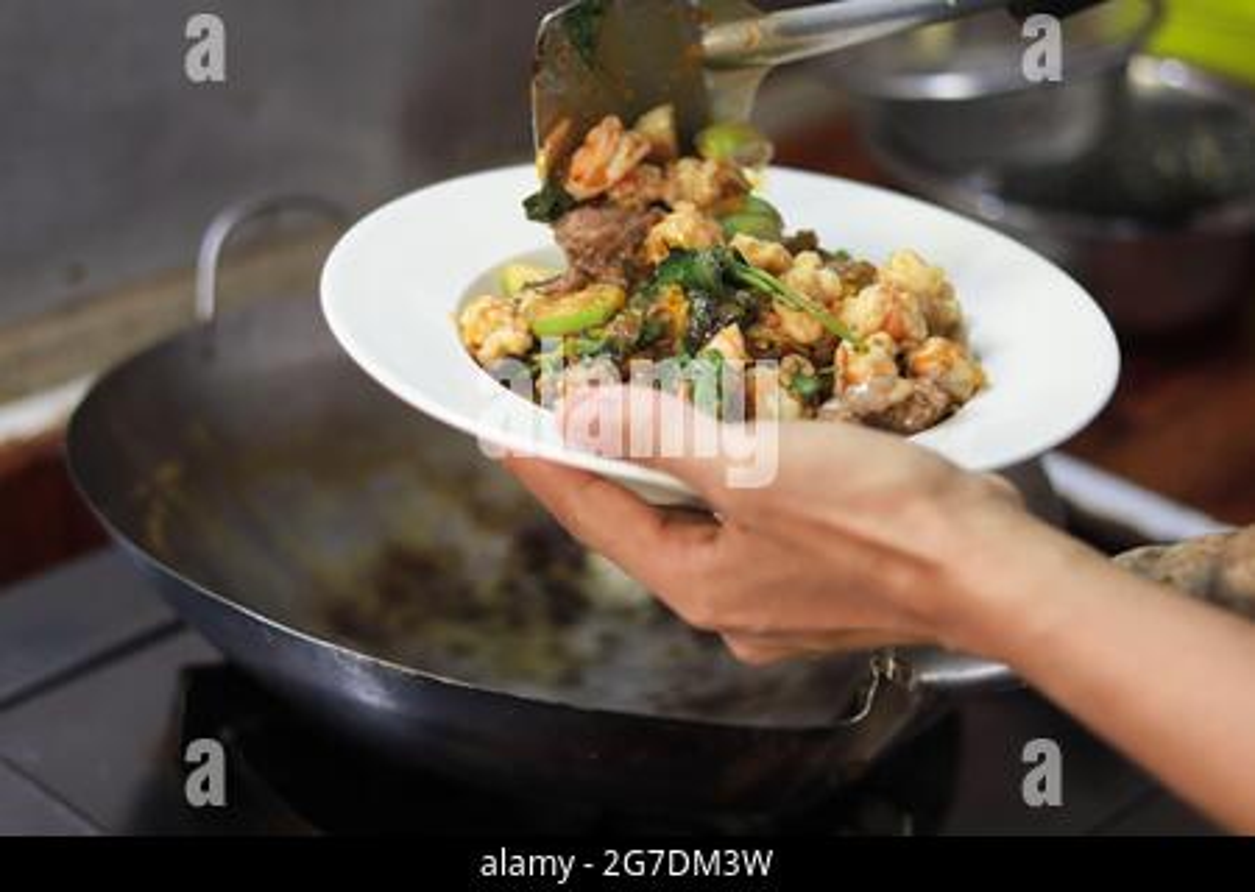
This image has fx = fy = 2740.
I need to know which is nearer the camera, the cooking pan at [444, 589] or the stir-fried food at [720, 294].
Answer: The stir-fried food is closer.
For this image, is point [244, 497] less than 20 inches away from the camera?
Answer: no
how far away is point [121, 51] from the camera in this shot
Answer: Roughly 46.5 inches.
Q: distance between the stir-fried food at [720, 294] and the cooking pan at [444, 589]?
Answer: Somewhere around 10.1 inches.
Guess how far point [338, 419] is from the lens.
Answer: Maybe 42.3 inches.
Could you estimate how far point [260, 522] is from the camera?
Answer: About 41.0 inches.
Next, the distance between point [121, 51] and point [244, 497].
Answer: My estimate is 9.8 inches.
